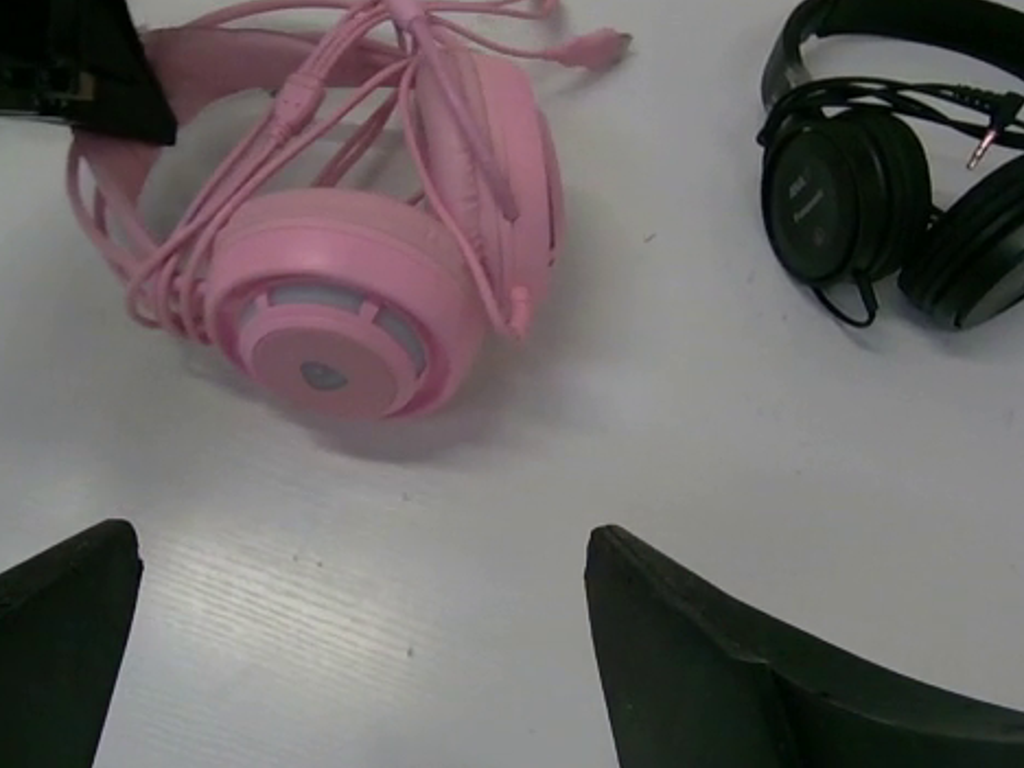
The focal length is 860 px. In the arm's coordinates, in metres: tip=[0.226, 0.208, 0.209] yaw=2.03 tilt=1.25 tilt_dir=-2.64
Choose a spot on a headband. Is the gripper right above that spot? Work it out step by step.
Headband: at (992, 33)
Going straight down, the gripper lands at: (451, 669)
Offset right in the image ≈ 0.255 m
Offset up in the image ≈ 0.278 m
Image right, in the arm's axes = (cos(yaw), sin(yaw)) = (cos(2.03), sin(2.03)) = (-0.443, 0.896)
Image up, in the arm's axes = (-sin(yaw), cos(yaw)) = (-0.896, -0.443)
Move = offset right × image right + offset up × image up = 0.255 × (-0.443, 0.896) + 0.278 × (-0.896, -0.443) = (-0.362, 0.105) m
Goal = tip + move = (0.226, 0.208) + (-0.362, 0.105) = (-0.136, 0.313) m
Distance to move = √((-0.362)² + 0.105²) = 0.377 m
Lined up (within 0.02 m)? 0.377 ≥ 0.02, so no
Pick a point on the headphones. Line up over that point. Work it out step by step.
Headphones: at (355, 298)
Going straight down, the gripper lands at: (451, 669)
Offset right in the image ≈ -0.022 m
Offset up in the image ≈ 0.109 m
Image right, in the arm's axes = (cos(yaw), sin(yaw)) = (cos(2.03), sin(2.03)) = (-0.443, 0.896)
Image up, in the arm's axes = (-sin(yaw), cos(yaw)) = (-0.896, -0.443)
Move = offset right × image right + offset up × image up = -0.022 × (-0.443, 0.896) + 0.109 × (-0.896, -0.443) = (-0.088, -0.068) m
Goal = tip + move = (0.226, 0.208) + (-0.088, -0.068) = (0.138, 0.140) m
Distance to move = √((-0.088)² + (-0.068)²) = 0.111 m
Lined up before moving (within 0.02 m)? 0.111 ≥ 0.02, so no
